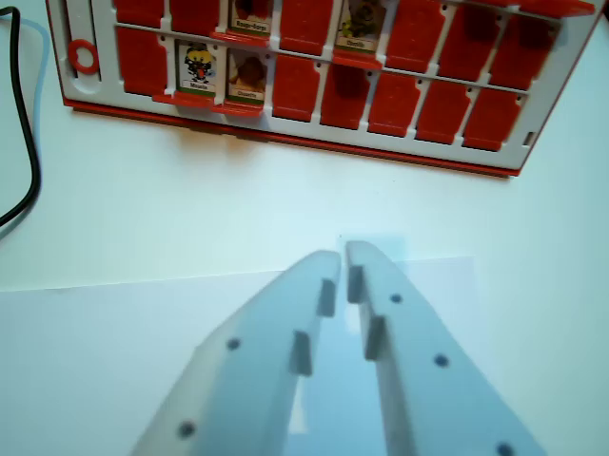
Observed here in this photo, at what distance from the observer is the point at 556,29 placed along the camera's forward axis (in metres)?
0.178

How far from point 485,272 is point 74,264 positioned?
0.840 feet

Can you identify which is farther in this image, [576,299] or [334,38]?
[576,299]

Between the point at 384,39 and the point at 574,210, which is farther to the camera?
the point at 574,210

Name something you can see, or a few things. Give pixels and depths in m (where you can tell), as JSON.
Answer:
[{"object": "black cable", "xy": [29, 142]}, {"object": "pale sheet", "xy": [95, 352], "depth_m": 0.184}, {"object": "red ring", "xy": [84, 58]}]

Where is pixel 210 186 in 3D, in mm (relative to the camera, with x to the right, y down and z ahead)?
(-64, -21, 218)

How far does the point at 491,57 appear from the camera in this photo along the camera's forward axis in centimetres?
18.9

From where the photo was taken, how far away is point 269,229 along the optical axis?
0.213 meters

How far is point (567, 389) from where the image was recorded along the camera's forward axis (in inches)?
7.79

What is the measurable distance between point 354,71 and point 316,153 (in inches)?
2.28

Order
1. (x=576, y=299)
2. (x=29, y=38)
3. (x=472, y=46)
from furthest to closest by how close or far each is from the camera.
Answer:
(x=29, y=38)
(x=576, y=299)
(x=472, y=46)

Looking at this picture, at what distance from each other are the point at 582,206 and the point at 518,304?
0.301 feet

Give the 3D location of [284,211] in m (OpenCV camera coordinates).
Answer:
(-0.015, -0.005, 0.217)

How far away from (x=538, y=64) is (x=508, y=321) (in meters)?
0.155

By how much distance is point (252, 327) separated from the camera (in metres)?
0.070

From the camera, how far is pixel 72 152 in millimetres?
217

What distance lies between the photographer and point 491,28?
180 mm

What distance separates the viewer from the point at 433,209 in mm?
226
